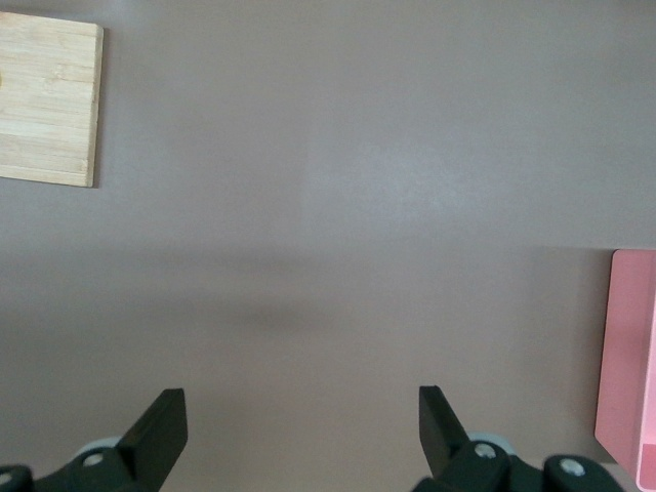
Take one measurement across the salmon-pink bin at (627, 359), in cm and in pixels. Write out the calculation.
Real span ≈ 30.1 cm
Edge pixels: (625, 250), (625, 468)
Span in the image = 468 - 250 = 218 px
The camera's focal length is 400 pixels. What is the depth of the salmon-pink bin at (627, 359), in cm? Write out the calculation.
Depth = focal length × real span / span in the image = 400 × 30.1 / 218 = 55.2 cm
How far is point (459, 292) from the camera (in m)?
0.606
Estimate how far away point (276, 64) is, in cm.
59.0
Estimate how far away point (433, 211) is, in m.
0.598
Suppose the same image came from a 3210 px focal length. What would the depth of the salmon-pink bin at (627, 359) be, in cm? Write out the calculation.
Depth = focal length × real span / span in the image = 3210 × 30.1 / 218 = 443.2 cm
